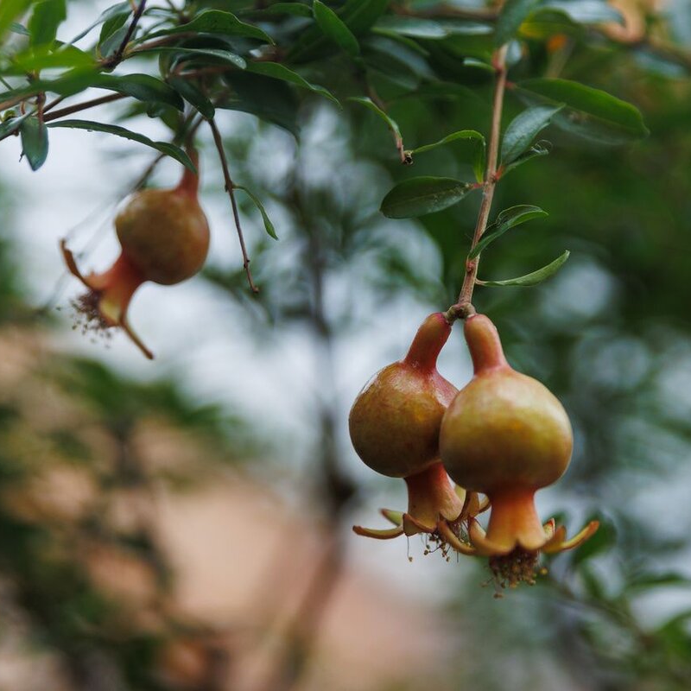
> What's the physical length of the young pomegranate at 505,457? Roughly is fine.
Roughly 0.07 meters.
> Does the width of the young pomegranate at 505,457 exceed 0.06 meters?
No.
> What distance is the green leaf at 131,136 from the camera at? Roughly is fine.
Roughly 0.34 meters.
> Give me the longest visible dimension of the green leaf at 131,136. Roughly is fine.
Roughly 0.04 meters.
